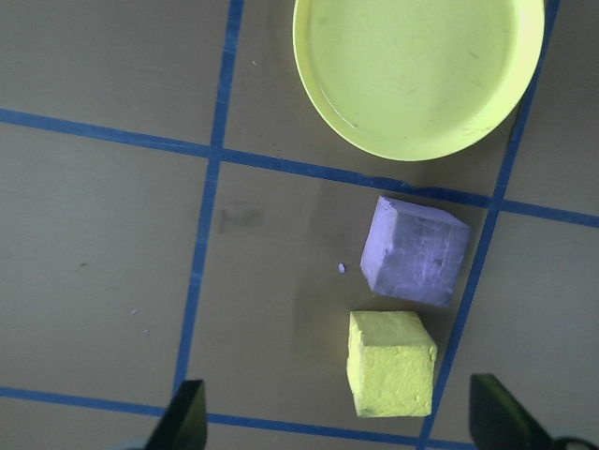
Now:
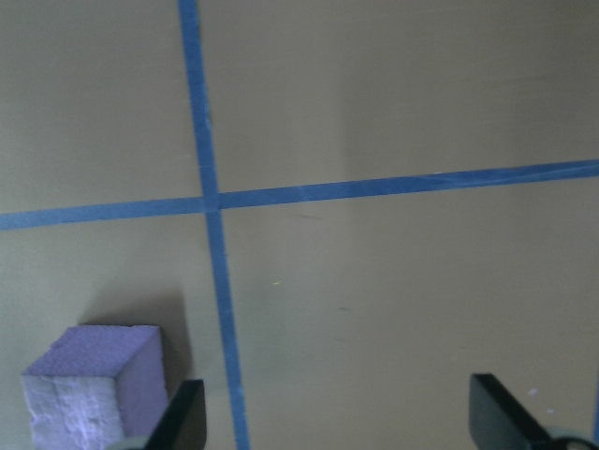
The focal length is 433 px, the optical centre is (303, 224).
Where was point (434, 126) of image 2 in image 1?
[45, 83]
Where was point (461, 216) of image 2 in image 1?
[61, 154]
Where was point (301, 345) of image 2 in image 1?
out of view
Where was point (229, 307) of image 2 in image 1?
out of view
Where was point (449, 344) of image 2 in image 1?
[47, 249]
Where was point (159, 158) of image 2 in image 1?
out of view
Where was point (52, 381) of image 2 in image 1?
out of view
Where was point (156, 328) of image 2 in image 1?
out of view
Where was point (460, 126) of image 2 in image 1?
[64, 88]
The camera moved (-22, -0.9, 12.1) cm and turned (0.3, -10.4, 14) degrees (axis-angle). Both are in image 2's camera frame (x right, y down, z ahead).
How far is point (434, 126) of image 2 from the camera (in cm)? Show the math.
Same point in image 1: (45, 83)
Lens distortion: small
With the camera's turn undone = (45, 83) rotated by (-0.3, 10.4, -14) degrees = (119, 149)
Shift in x = 119 - 434 = -315 px
Pixels from centre = 119 - 303 = -184 px
Depth = (focal length × move right - pixels from centre × move ahead) / shift = (433 × (-22) - (-184) × 12.1) / (-315) = (-9526 - (-2226.4)) / (-315) = -7299.6 / (-315) = 23.2 cm
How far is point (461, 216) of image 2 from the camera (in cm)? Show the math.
Same point in image 1: (61, 154)
Lens distortion: small
With the camera's turn undone = (61, 154) rotated by (-0.3, 10.4, -14) degrees = (147, 208)
Shift in x = 147 - 461 = -314 px
Pixels from centre = 147 - 303 = -156 px
Depth = (focal length × move right - pixels from centre × move ahead) / shift = (433 × (-22) - (-156) × 12.1) / (-314) = (-9526 - (-1887.6)) / (-314) = -7638.4 / (-314) = 24.3 cm
